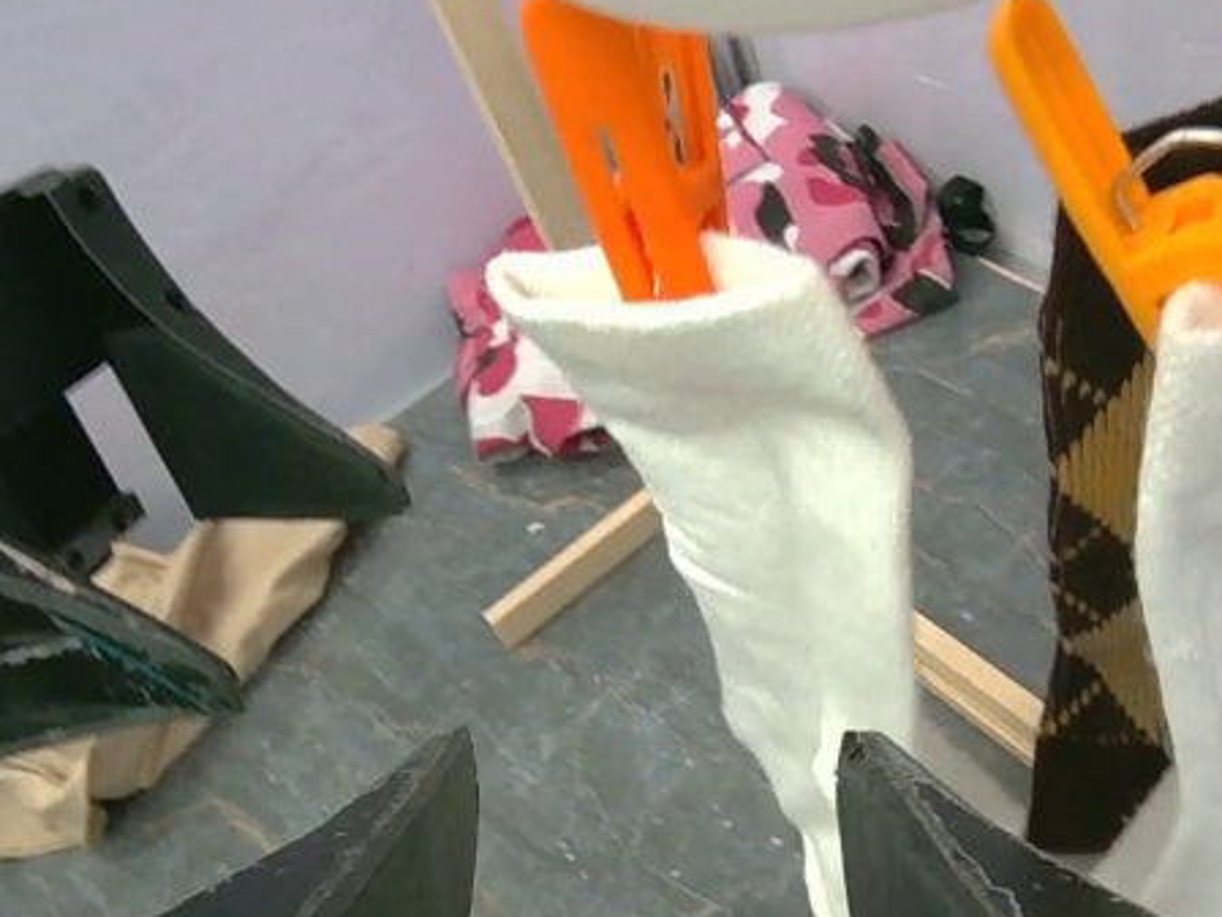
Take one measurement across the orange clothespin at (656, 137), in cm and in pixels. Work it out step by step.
Real span ≈ 2.2 cm
Opposite edges: (562, 148), (716, 130)
Apparent span = √((716 - 562)² + (148 - 130)²) = 155 px
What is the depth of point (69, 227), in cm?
29.7
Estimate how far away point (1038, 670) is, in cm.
54.1
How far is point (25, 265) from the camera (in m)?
0.30
